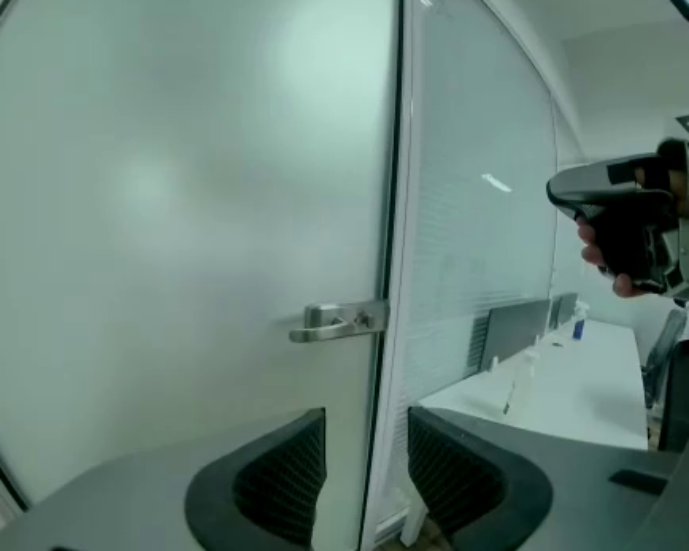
Q: Given the handle located at (338, 319) and the surface at (558, 307), return the one farther from the camera.
A: surface at (558, 307)
Q: Tell me how far into the scene the surface at (583, 400) sits, measured from the camera. (in m) A rough figure will do.
A: 0.48
Q: Give the depth of the surface at (502, 353) relative to the camera. (in m) A rough figure will do.
A: 0.79
Q: Tell me how far into the scene the surface at (357, 327) sits, measured from the camera. (in m) A rough figure will do.
A: 0.48
Q: Work out whether the surface at (256, 393) or the surface at (186, 261) is the more distant one.
A: surface at (256, 393)
Q: How far is the surface at (256, 393) to the handle located at (338, 319), in m? A rough figure will do.
A: 0.21
